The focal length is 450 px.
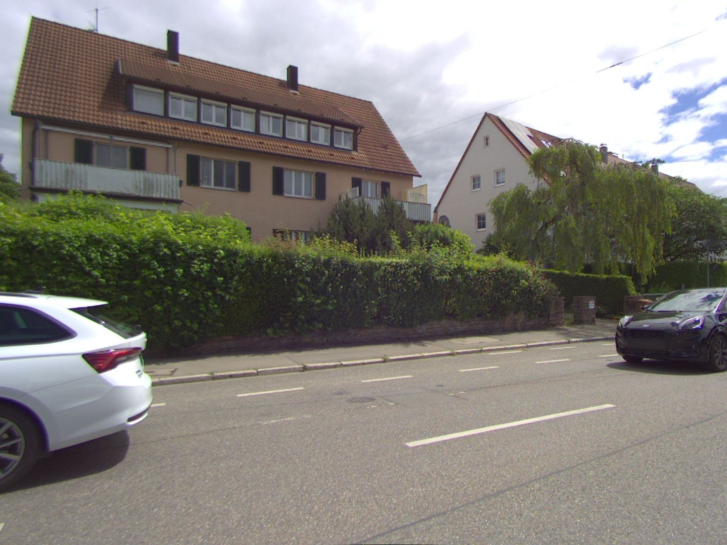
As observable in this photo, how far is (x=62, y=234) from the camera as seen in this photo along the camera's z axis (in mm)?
8278

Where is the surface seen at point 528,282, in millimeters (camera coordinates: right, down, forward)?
(5404, 317, 14318)

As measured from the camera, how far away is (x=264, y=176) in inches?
838

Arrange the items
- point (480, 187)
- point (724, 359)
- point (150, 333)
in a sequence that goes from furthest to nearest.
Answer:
point (480, 187) → point (724, 359) → point (150, 333)

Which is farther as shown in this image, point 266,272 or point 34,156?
point 34,156

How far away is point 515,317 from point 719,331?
6.61 m

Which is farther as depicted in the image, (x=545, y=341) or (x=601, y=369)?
(x=545, y=341)

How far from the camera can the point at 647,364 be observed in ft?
27.0

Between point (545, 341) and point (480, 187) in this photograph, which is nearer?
point (545, 341)

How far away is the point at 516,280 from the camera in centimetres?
1392

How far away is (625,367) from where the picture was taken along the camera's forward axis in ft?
25.9

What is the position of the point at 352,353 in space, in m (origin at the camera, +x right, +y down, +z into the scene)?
(-0.23, 1.69, 9.72)

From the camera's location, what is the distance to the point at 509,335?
12.4 meters

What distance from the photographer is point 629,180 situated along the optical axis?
14.1m

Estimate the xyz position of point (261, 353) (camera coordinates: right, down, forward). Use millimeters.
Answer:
(-2169, 1656, 9688)

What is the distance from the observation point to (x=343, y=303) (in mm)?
11061

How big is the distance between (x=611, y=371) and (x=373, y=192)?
18.5 metres

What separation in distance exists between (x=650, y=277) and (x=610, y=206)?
267 inches

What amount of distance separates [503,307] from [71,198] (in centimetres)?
1355

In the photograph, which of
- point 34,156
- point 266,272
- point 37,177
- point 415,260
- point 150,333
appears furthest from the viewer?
point 34,156

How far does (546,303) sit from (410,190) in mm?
9865

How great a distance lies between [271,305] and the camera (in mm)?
10286

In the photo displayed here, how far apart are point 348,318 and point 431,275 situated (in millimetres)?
2707
